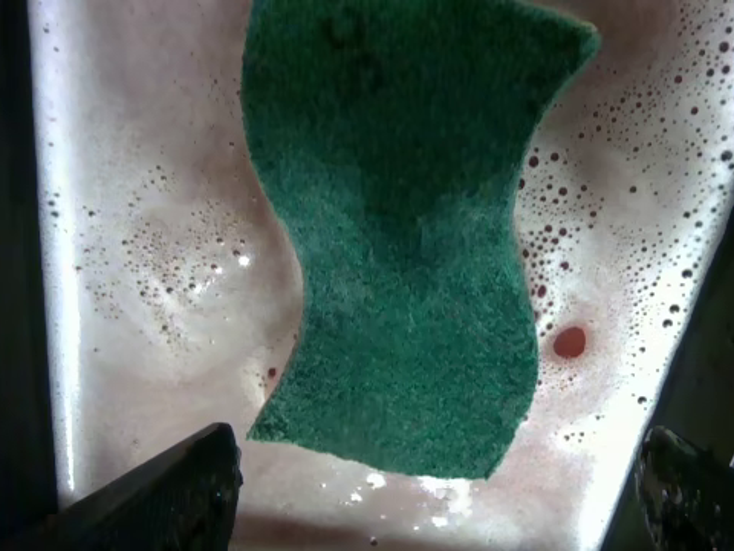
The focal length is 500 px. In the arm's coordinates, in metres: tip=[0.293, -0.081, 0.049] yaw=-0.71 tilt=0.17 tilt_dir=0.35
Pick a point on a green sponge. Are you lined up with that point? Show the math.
Green sponge: at (404, 230)
Going straight down, the gripper lands at: (428, 384)
Offset right in the picture ~ -0.005 m
Offset up in the picture ~ 0.038 m
Picture right, in the arm's axes = (cos(yaw), sin(yaw)) = (cos(-0.71), sin(-0.71)) = (0.758, -0.652)
Picture up, in the arm's axes = (-sin(yaw), cos(yaw)) = (0.652, 0.758)
Move = offset right * picture right + offset up * picture up = -0.005 * (0.758, -0.652) + 0.038 * (0.652, 0.758) = (0.021, 0.032) m
New position = tip + move = (0.293, -0.081) + (0.021, 0.032) = (0.314, -0.049) m
Length of the move = sqrt(0.021**2 + 0.032**2) = 0.038 m
Lined up (within 0.02 m)? 0.038 >= 0.02, so no
